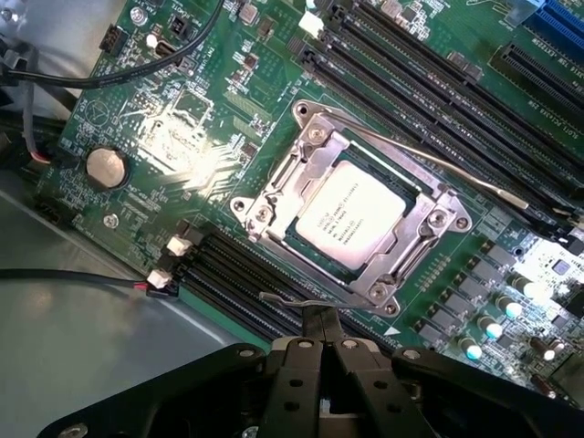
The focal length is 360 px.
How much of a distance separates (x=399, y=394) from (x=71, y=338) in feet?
0.592

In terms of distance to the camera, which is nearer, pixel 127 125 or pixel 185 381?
pixel 185 381

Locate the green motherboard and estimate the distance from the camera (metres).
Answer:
(182, 137), 0.177 metres

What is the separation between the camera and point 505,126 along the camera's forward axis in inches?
6.39

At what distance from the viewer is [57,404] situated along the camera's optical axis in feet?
0.657

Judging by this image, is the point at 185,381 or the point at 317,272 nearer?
the point at 185,381

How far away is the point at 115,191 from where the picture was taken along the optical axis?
7.34 inches

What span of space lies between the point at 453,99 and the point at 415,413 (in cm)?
13.5

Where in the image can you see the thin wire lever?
(271, 297)

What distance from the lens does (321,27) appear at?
14.7 cm

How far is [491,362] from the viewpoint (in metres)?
0.188

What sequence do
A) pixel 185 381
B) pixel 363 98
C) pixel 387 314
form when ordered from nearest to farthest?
pixel 185 381, pixel 363 98, pixel 387 314

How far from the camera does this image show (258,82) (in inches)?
6.64

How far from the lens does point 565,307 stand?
17.9 cm

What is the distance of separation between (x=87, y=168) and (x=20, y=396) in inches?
5.40

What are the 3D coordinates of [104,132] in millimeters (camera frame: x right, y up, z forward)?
(-95, 46, 180)

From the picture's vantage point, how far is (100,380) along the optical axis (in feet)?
0.641

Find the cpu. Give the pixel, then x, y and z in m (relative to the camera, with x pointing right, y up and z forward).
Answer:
(351, 214), at (0.028, 0.004, 0.170)

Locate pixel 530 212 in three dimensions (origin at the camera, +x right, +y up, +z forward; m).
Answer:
(0.113, 0.005, 0.167)

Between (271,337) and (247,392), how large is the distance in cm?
9.5
